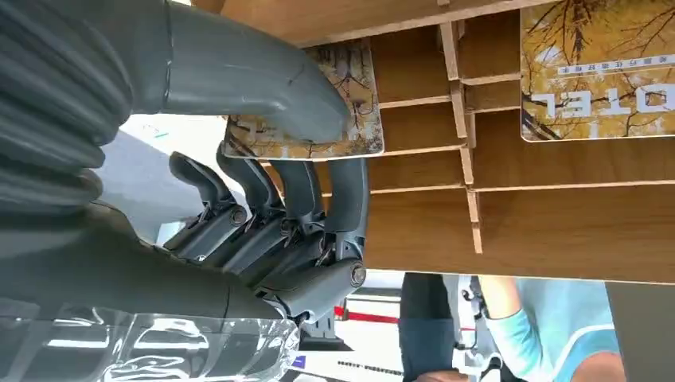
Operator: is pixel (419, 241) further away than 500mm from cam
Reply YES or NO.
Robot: NO
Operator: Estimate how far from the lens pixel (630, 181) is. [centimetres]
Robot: 13.1
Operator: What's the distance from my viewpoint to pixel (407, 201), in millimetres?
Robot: 227
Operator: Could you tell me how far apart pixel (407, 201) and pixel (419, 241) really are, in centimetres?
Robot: 2.9
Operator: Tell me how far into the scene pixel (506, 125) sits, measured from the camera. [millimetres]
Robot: 164
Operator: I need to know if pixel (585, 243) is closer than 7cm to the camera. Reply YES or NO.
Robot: NO
